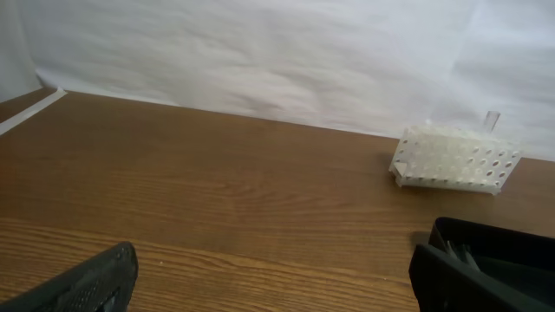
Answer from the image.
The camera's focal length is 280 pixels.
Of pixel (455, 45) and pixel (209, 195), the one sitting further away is pixel (455, 45).
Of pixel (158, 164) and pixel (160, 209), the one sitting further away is pixel (158, 164).
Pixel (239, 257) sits 30.2cm from the camera.
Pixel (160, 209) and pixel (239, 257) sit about 12.3cm from each other.
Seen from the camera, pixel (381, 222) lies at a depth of 37.9cm.
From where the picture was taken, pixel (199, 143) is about 49.9cm away.
